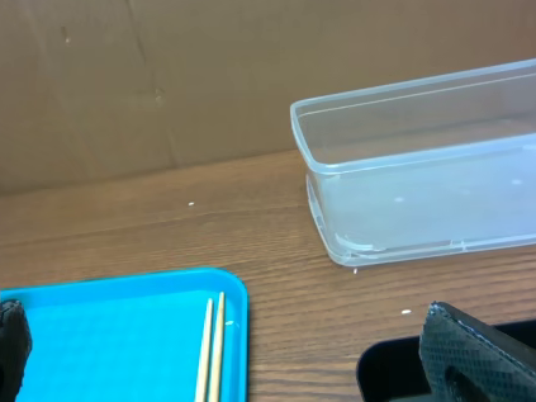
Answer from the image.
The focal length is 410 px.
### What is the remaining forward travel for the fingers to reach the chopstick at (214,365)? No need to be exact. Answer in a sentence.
Only counting the approach direction, the chopstick at (214,365) is forward of the fingertip plane by 14 cm.

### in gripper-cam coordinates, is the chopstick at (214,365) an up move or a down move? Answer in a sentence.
In image space, the end effector points at the chopstick at (214,365) after moving down.

